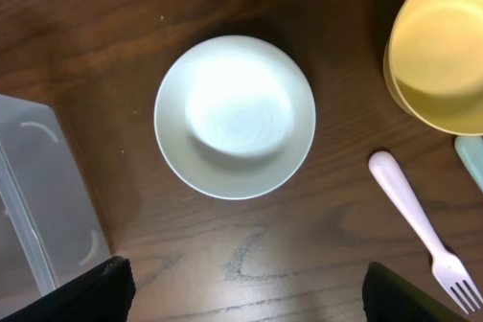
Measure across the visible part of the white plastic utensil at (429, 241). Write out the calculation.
Physical span ≈ 16.9 cm
Edges: (374, 155), (474, 310)
Span in pixels = √((474 - 374)² + (310 - 155)²) = 184 px
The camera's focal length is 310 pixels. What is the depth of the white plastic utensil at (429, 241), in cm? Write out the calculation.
Distance from the camera = focal length × physical span / span in pixels = 310 × 16.9 / 184 = 28.5 cm
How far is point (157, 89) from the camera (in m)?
0.278
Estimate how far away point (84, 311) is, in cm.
7.0
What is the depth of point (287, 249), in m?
0.287
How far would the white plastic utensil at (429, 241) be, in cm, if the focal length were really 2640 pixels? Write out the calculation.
Distance from the camera = focal length × physical span / span in pixels = 2640 × 16.9 / 184 = 242.5 cm
